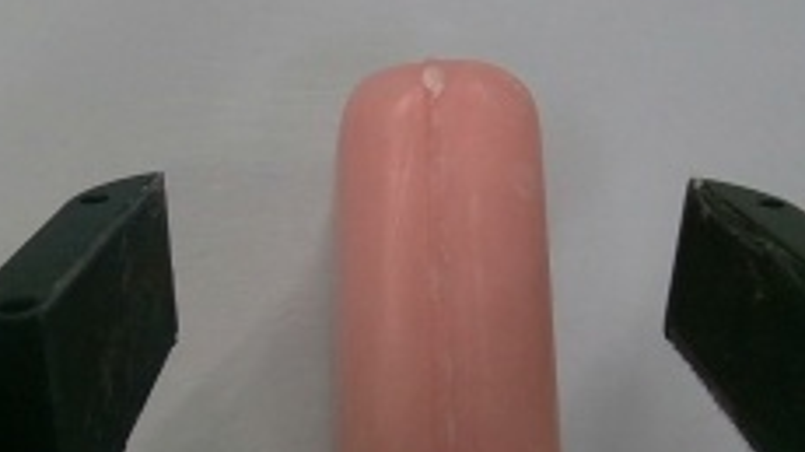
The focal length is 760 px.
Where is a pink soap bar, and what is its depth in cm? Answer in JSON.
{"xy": [449, 422], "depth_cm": 9.7}
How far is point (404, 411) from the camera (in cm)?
9.8
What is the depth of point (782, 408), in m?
0.084
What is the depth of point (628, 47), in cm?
17.2
